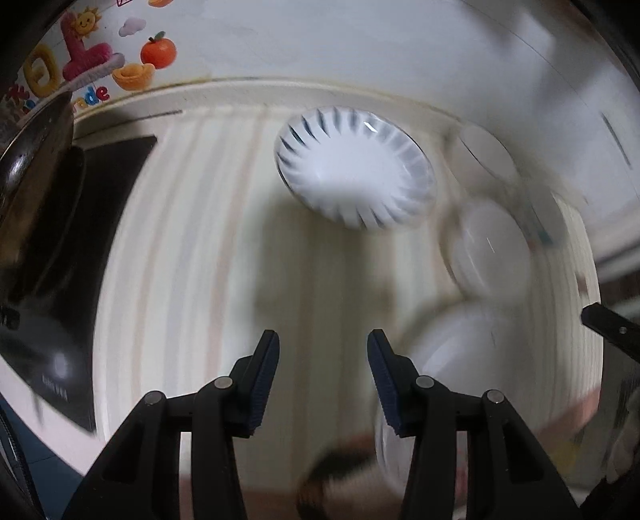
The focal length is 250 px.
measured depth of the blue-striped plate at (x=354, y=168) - 290mm.
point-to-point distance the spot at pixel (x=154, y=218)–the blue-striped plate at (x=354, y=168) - 251mm.
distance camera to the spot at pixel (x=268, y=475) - 166mm.
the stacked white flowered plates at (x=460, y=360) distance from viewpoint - 229mm.
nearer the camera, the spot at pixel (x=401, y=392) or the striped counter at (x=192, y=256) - The spot at pixel (x=401, y=392).
